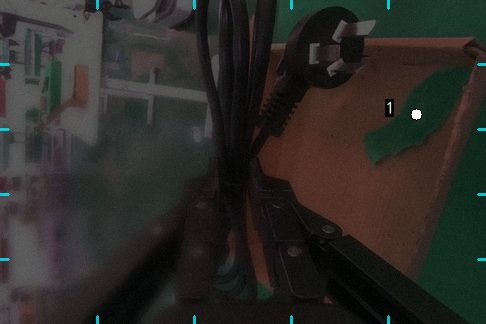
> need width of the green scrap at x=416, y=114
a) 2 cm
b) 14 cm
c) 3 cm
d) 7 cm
c)
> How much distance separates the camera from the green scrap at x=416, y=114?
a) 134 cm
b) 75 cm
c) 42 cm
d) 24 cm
d)
